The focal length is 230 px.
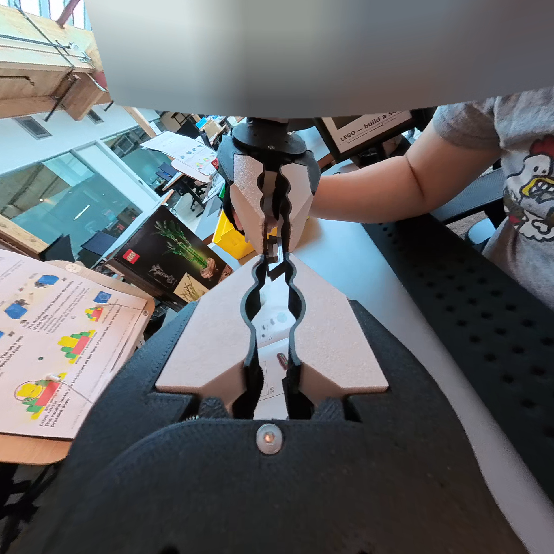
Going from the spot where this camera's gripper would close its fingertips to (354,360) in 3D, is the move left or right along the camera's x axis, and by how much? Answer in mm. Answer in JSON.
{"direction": "right", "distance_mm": 24}

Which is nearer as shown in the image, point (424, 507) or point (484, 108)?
point (424, 507)

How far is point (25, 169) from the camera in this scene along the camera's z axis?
13.661 feet

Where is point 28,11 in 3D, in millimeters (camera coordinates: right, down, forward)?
(-4211, -4490, 3938)

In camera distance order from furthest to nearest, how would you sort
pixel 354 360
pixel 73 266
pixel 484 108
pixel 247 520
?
pixel 73 266, pixel 484 108, pixel 354 360, pixel 247 520

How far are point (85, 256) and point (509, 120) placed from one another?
4.196m

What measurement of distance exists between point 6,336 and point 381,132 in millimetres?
914

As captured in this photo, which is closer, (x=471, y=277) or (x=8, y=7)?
(x=471, y=277)

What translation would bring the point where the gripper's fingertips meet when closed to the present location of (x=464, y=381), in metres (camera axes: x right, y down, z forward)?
(0.201, 0.126, 0.095)

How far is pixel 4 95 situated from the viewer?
4.136 m

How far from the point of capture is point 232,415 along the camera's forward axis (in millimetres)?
329

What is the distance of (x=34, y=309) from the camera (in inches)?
16.49

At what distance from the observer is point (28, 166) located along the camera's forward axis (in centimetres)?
420.1

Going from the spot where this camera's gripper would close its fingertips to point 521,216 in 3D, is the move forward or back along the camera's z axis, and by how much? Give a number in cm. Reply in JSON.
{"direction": "forward", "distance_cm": 9.6}

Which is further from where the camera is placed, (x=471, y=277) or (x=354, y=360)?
(x=471, y=277)

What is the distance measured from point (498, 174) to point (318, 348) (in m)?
0.678

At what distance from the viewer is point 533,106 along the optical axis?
8.00 inches

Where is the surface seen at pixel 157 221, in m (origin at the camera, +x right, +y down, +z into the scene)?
(-0.291, -0.136, 0.569)

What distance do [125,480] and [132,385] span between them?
2.5 centimetres

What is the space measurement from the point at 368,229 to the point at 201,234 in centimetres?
85.9

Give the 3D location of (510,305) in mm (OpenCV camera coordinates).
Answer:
(250, 31, 249)

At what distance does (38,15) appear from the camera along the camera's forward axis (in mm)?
4091

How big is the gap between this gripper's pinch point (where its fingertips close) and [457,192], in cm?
35.8

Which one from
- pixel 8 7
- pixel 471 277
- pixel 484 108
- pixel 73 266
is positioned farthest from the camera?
pixel 8 7

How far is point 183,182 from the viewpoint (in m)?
4.469

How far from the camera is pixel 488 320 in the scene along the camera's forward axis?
0.252m

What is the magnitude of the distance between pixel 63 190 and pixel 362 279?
20.794 feet
